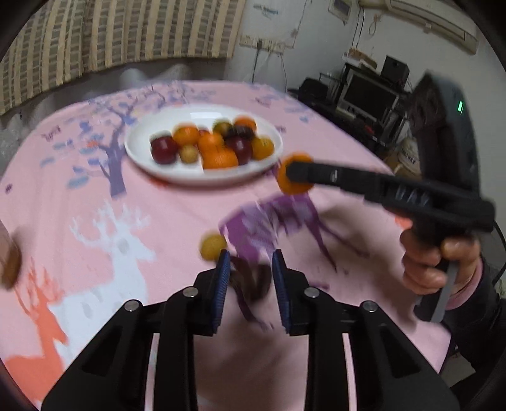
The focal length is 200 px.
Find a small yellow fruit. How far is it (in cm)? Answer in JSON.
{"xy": [212, 247], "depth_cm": 17.0}
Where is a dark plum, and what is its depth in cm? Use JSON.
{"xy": [251, 281], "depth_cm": 17.2}
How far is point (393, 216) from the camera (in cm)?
28.0
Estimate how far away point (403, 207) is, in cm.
7.6
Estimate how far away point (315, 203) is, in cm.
26.0
